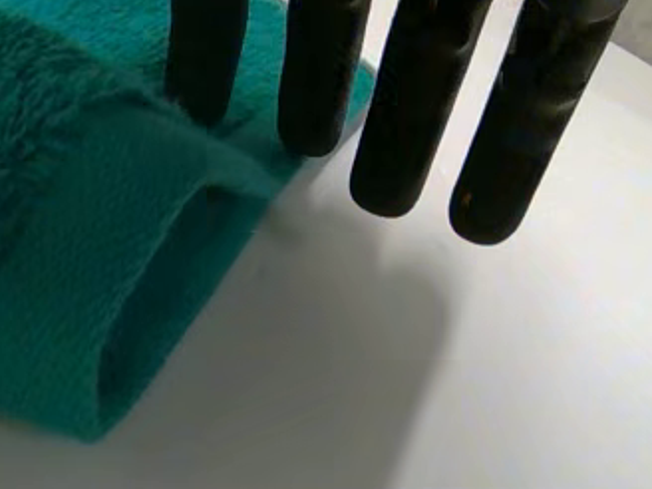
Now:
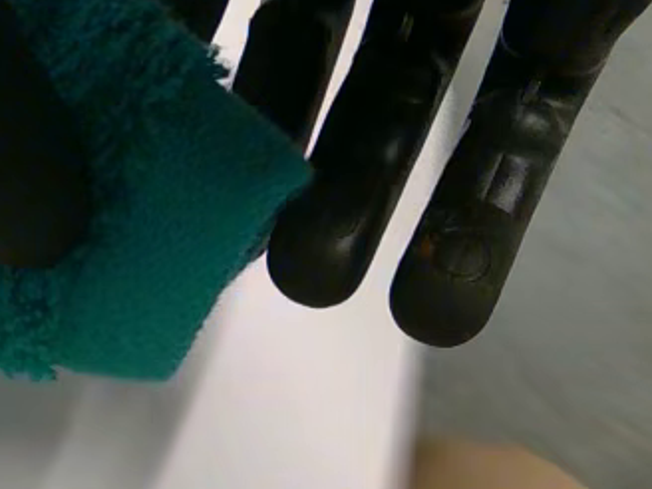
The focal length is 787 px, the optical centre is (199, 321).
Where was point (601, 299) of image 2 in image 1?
out of view
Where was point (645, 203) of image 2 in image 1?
out of view
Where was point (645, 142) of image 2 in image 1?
out of view
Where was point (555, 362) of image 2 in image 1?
out of view
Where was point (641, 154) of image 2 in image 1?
out of view
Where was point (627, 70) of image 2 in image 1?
out of view
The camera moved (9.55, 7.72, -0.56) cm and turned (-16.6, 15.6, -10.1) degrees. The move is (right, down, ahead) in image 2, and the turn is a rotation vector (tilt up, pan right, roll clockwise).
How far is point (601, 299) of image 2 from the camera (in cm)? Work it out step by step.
Same point in image 1: out of view, so can't triangulate
Depth ≈ 69.1 cm
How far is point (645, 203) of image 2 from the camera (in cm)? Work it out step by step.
Same point in image 1: out of view, so can't triangulate
Depth ≈ 62.2 cm
